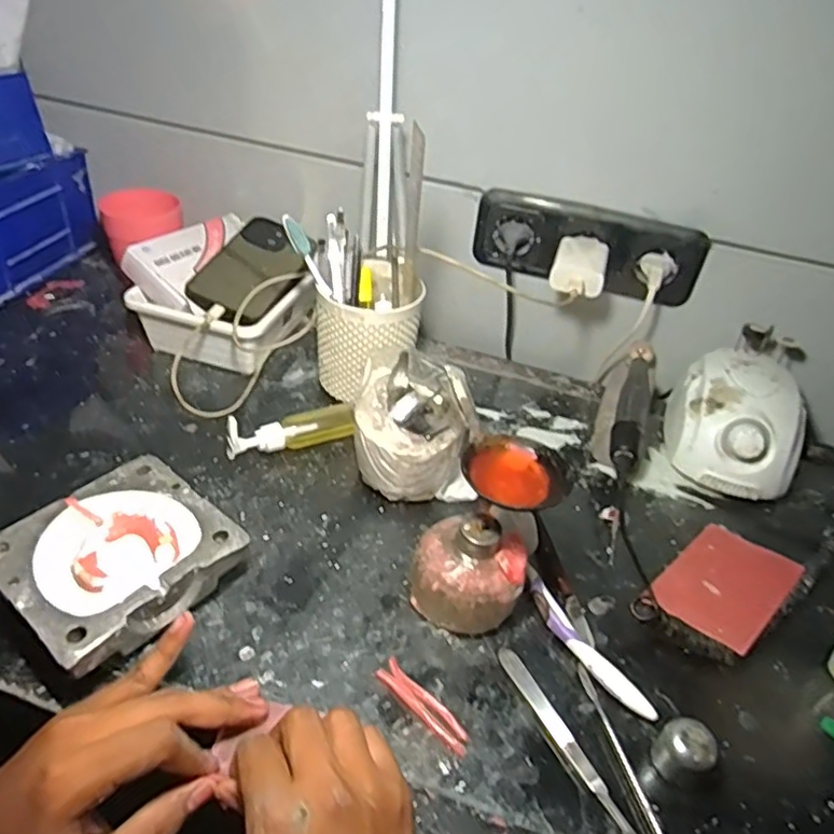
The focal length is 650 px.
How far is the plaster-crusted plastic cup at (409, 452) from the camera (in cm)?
53.5
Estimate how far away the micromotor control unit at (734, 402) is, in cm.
62.7
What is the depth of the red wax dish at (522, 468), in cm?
43.1
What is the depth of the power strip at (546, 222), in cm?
65.6
